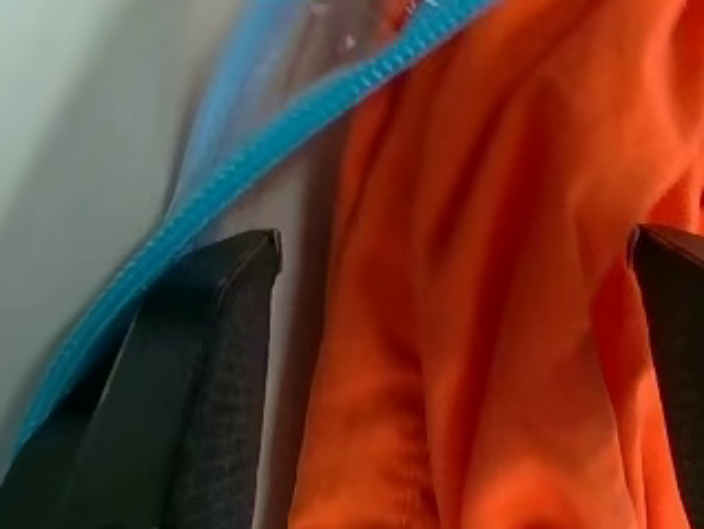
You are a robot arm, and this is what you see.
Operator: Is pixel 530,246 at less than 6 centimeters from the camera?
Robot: no
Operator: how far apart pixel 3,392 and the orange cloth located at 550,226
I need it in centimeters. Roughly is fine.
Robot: roughly 6 centimeters
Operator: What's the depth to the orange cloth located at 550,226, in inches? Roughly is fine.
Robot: roughly 4 inches
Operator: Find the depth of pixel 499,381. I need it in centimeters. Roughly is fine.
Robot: roughly 11 centimeters
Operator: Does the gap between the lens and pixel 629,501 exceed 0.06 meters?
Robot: yes
